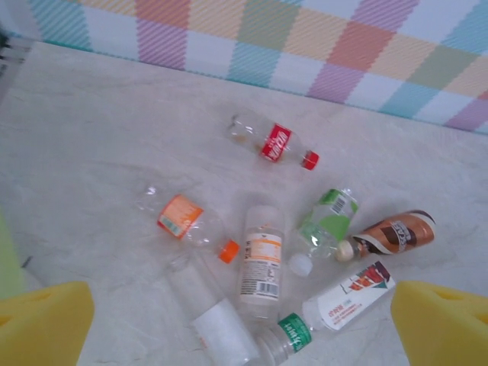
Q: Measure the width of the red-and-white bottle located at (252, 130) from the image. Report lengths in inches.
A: 2.3 in, roughly.
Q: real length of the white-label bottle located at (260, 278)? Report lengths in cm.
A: My estimate is 15.0 cm.
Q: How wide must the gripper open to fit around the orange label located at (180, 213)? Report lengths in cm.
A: Probably around 4.1 cm.
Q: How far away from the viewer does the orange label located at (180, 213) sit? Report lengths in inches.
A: It's roughly 15.3 in from the lens.
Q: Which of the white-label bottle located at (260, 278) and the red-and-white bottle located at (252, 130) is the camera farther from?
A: The red-and-white bottle is the more distant one.
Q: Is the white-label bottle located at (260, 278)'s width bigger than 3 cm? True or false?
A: true
